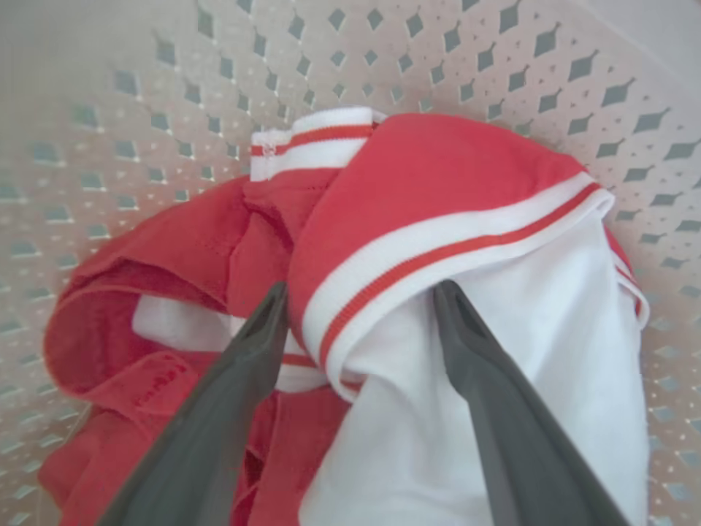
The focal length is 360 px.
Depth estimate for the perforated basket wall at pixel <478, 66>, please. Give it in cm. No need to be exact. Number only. 13
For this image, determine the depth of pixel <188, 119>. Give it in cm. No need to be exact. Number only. 12
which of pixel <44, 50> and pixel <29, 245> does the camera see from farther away pixel <29, 245>
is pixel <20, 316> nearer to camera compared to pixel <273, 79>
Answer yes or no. yes
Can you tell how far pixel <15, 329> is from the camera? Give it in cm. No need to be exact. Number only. 11
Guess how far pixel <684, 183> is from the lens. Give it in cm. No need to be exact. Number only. 11
